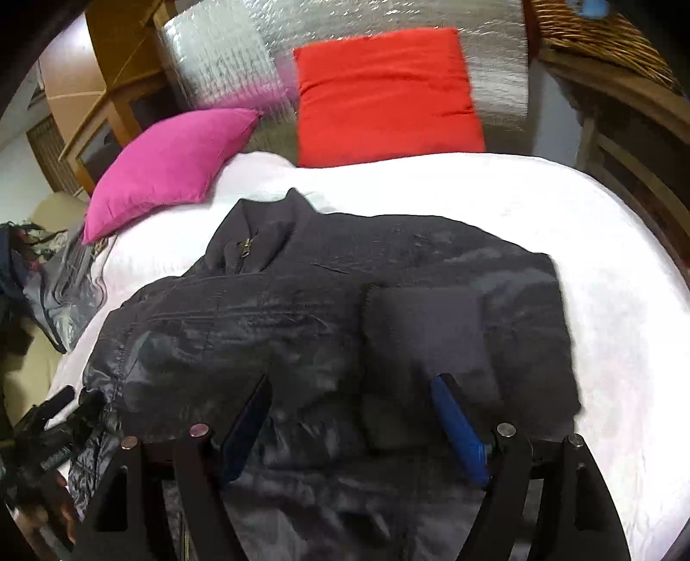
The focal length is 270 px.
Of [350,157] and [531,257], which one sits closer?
[531,257]

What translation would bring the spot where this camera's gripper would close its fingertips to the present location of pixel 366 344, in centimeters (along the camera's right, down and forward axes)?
(0.8, -1.2, 3.1)

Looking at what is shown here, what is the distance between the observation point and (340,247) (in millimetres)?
239

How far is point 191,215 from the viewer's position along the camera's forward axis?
0.349 m

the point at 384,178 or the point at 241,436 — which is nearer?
the point at 241,436

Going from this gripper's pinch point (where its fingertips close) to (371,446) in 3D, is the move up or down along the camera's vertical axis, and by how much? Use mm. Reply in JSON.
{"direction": "down", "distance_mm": 38}

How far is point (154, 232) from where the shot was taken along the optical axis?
365 millimetres

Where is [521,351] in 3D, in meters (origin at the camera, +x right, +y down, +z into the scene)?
(0.100, 0.028, 0.131)

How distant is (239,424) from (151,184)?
426mm

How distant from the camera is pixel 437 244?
0.685ft

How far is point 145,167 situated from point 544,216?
608 millimetres

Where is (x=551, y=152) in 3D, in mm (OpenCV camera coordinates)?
(592, -445, 522)

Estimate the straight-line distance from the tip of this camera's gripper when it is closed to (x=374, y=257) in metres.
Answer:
0.117

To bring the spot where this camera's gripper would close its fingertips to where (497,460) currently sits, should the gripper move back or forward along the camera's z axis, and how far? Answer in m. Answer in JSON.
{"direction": "back", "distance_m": 0.070}

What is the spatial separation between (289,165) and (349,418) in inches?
18.00

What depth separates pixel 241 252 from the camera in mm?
277

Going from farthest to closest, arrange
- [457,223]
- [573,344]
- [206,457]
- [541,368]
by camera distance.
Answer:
[457,223] > [573,344] > [541,368] > [206,457]

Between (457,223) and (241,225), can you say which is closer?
(457,223)

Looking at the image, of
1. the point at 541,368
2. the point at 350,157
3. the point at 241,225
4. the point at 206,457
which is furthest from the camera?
the point at 350,157

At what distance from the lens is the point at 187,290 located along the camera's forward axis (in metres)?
0.222

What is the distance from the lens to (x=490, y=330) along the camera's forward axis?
148mm

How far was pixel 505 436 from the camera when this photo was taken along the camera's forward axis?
65mm

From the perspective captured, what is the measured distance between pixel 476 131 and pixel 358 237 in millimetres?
403

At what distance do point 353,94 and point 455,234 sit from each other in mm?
424

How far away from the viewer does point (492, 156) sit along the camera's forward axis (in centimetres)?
36.7

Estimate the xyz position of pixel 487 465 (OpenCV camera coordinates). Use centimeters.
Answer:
(4.0, 4.8, 6.0)

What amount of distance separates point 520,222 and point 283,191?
334 millimetres
